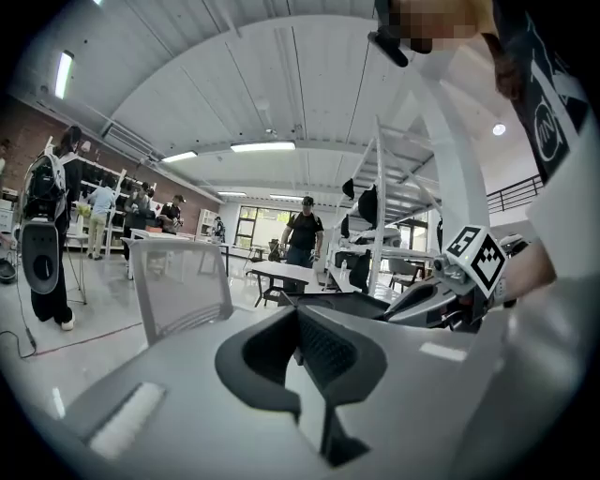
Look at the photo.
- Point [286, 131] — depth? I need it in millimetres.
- 2270 mm
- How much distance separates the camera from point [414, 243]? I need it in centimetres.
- 559.0 cm
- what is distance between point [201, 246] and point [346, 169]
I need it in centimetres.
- 357.8 cm
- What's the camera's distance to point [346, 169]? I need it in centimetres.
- 322.8 cm
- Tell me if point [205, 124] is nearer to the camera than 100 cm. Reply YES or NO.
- NO
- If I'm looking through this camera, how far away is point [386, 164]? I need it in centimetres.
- 122.5 cm
